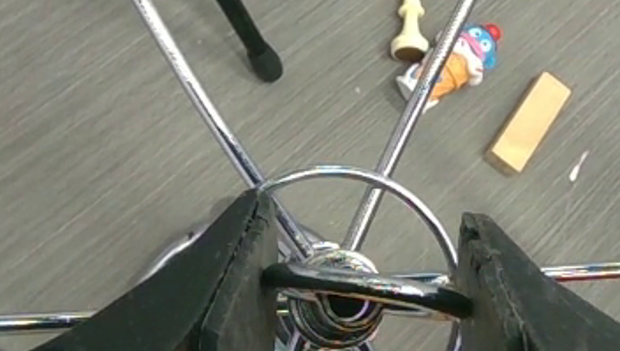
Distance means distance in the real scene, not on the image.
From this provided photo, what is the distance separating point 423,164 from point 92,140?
8.27 inches

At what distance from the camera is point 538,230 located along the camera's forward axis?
1.664 feet

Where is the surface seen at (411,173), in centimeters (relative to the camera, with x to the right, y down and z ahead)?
(6.8, -0.1, 50.3)

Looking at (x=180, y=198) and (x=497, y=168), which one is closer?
(x=180, y=198)

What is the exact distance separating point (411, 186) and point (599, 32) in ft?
0.641

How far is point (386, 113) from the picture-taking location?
20.11 inches

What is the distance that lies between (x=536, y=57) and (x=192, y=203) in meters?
0.263

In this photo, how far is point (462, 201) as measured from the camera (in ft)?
1.654

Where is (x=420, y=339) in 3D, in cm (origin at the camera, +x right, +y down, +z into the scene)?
(7.1, 10.3, 48.0)

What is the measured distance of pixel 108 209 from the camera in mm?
472

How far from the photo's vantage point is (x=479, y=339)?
0.350 feet

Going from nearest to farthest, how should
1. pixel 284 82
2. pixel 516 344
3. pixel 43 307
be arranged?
pixel 516 344
pixel 43 307
pixel 284 82

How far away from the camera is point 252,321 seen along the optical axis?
4.10 inches

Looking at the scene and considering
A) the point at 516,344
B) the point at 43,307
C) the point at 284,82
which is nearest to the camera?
the point at 516,344

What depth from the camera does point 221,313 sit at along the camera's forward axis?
0.092 m

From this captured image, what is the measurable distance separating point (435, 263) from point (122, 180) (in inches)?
7.98

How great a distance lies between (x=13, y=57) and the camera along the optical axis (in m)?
0.484

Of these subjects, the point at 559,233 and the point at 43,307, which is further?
the point at 559,233

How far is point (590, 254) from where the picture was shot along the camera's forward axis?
509 mm

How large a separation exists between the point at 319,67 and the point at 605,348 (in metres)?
0.445

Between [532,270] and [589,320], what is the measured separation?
0.018 m

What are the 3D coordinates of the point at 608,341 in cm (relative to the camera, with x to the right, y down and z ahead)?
(3.2, 1.8, 7.9)
